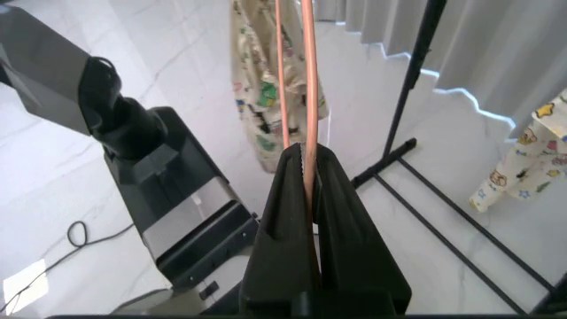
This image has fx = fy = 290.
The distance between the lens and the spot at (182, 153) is 0.49 m.
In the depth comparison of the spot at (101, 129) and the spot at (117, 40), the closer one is the spot at (101, 129).
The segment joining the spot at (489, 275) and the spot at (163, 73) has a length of 1.92 m.
